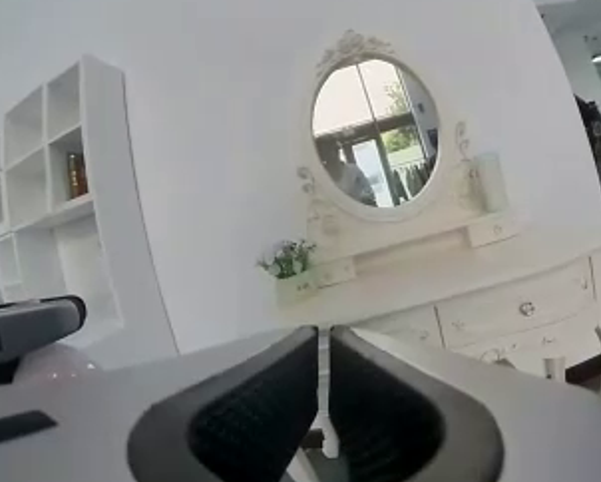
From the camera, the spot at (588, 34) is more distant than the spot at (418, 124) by 140.1 centimeters.
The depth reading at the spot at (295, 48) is 99.5 centimeters.
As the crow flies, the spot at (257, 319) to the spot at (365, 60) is 107.0 centimeters.
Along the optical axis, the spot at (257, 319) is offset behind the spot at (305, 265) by 27.7 centimeters.
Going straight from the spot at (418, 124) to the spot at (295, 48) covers 55.1 centimeters.
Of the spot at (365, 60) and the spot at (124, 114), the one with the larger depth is the spot at (124, 114).
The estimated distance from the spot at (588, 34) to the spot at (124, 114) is 521.2 centimeters.
